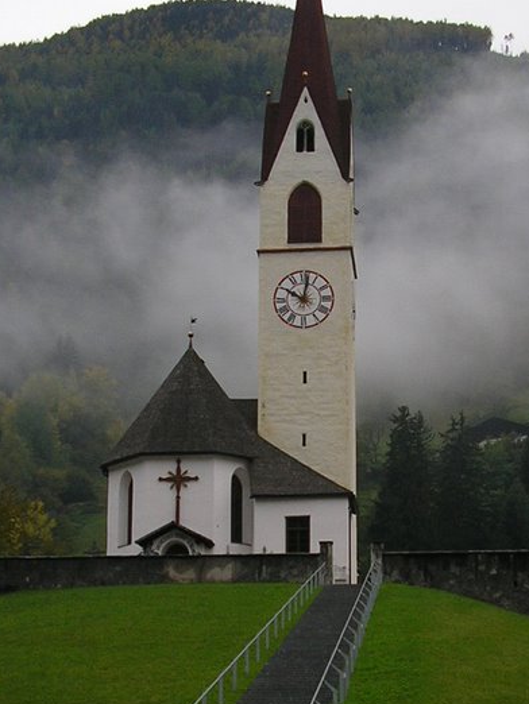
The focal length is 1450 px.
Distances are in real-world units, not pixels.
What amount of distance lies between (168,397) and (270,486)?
4.19 m

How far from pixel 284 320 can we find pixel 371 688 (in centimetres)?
2563

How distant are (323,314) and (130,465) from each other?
30.5 feet

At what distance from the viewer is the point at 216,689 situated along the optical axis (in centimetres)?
2481

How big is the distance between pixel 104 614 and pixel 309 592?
501 cm

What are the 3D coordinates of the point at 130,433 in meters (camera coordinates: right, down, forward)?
(-4.21, 2.58, 45.73)

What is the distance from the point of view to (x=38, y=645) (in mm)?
29566

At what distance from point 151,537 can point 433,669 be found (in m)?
17.6

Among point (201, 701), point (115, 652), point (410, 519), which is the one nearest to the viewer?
point (201, 701)

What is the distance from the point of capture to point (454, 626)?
31.0m

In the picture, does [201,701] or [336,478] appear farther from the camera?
[336,478]

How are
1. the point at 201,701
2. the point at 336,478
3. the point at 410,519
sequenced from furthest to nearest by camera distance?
1. the point at 410,519
2. the point at 336,478
3. the point at 201,701

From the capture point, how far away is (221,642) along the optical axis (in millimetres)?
28710

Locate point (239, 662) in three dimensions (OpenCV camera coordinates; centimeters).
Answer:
(-47, 578, 2676)

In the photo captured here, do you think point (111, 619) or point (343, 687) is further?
point (111, 619)

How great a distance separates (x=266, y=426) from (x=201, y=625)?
58.5ft

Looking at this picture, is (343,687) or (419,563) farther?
(419,563)

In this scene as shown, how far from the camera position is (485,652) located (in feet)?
93.4

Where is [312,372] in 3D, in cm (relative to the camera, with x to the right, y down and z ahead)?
(161, 71, 4857)

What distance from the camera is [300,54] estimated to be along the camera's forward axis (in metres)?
52.9

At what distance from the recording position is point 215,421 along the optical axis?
1761 inches

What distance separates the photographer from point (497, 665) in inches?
1074

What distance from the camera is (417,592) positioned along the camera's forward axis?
121 feet
